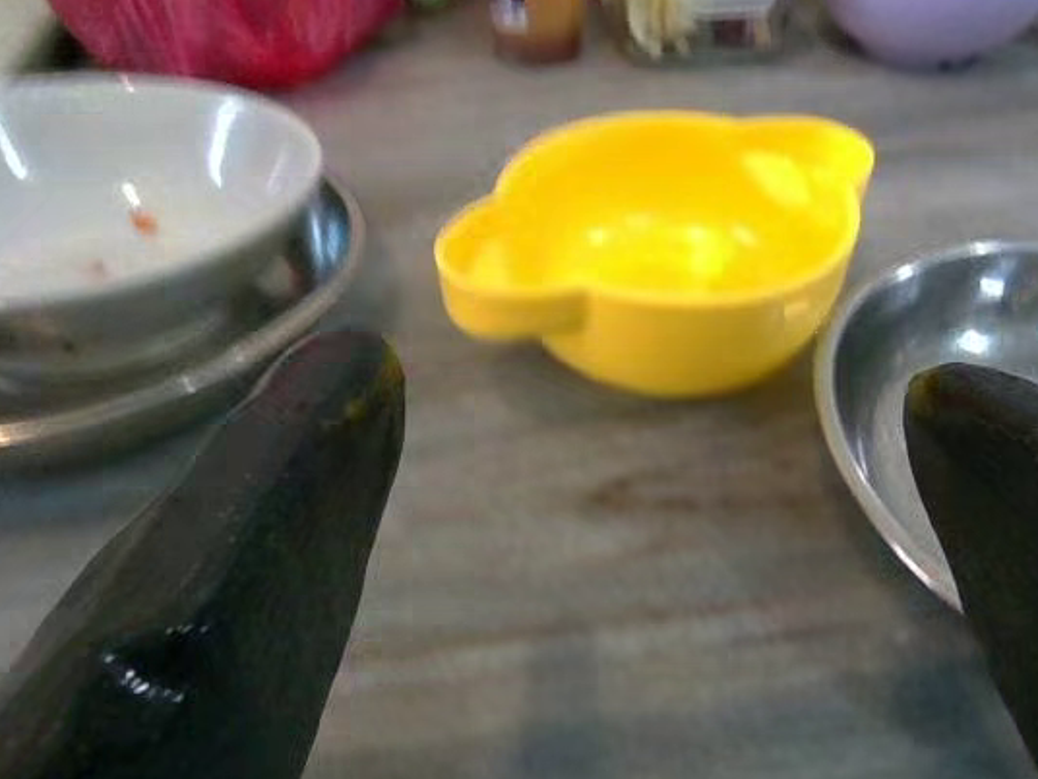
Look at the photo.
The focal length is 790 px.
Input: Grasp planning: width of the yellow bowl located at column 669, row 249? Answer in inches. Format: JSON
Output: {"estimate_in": 4.4}
